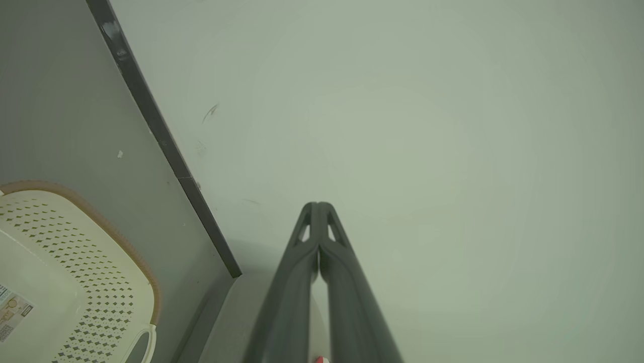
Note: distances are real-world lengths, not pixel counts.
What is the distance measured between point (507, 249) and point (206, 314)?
797mm

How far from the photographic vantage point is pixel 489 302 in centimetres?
75.1

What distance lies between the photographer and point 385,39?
0.422 meters

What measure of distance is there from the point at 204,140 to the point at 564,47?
71.5 cm

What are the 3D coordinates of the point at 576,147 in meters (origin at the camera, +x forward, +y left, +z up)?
(0.450, -0.495, 0.050)

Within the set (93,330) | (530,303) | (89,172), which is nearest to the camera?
(93,330)

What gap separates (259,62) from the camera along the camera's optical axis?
0.471 m

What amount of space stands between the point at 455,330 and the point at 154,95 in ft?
3.916

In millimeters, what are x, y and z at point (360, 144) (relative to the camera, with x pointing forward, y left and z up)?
(538, -86, 65)

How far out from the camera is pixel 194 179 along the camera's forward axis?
0.656m

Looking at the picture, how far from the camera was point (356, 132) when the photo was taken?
20.66 inches

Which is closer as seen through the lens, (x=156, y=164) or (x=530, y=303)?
(x=156, y=164)

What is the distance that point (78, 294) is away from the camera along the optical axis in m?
0.366

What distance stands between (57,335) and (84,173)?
253 millimetres

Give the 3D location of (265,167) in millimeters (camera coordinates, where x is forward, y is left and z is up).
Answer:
(603, 138, 15)

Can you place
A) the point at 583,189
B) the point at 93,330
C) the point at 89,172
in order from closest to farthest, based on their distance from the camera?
the point at 93,330, the point at 89,172, the point at 583,189

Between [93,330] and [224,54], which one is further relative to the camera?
[224,54]

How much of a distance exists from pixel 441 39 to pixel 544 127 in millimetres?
262

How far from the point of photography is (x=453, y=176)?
542 millimetres

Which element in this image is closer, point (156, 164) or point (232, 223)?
point (156, 164)

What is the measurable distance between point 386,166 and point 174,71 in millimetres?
499

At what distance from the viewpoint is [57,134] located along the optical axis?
0.364m

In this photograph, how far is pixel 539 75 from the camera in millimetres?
400
